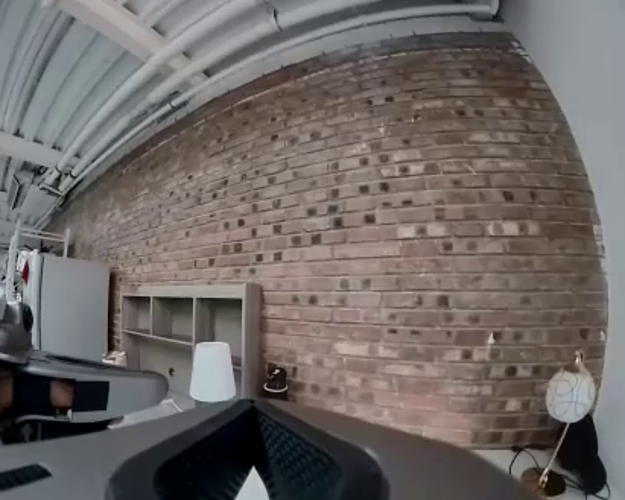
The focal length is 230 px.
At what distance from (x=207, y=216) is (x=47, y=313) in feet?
3.84

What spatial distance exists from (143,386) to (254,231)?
0.92m

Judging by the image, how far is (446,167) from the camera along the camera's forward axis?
829 mm

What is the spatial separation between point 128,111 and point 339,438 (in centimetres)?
193.0

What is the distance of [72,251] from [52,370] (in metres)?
2.96

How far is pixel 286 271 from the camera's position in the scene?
0.92m

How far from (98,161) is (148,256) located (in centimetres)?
117.9

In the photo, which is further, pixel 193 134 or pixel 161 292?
pixel 193 134

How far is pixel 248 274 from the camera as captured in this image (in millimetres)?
965

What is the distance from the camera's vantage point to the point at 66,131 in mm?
1386

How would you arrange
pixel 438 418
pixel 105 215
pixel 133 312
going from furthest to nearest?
pixel 105 215 → pixel 133 312 → pixel 438 418

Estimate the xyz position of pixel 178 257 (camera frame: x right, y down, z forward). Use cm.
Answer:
(-71.8, 2.3, 111.5)

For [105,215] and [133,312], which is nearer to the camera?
[133,312]

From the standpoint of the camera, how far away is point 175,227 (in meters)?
1.17

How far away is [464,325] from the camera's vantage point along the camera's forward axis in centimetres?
70.6

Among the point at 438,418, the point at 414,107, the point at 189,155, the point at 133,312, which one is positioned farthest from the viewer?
the point at 189,155

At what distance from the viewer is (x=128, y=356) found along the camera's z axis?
3.137 ft

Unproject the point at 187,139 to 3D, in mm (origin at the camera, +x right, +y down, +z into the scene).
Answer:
(-749, -744, 1295)

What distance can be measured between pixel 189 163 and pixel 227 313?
3.095ft

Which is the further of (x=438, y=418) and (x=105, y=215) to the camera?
(x=105, y=215)

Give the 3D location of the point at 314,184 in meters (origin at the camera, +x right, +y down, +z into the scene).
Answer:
(0.011, -0.268, 0.964)

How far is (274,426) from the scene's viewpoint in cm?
7.5

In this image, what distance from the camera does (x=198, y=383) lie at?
0.57 metres
